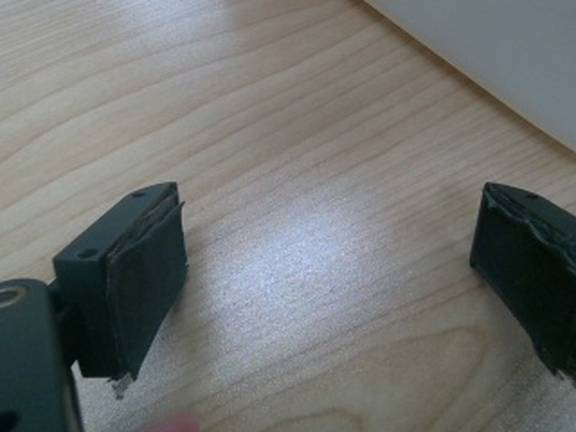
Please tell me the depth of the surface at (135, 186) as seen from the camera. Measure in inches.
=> 4.6
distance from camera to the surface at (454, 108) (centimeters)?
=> 12.7
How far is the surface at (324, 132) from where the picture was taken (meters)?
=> 0.124
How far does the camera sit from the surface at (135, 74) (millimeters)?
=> 136
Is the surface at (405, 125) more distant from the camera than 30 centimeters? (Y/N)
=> N.
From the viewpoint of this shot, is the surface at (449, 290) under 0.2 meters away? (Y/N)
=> Y.
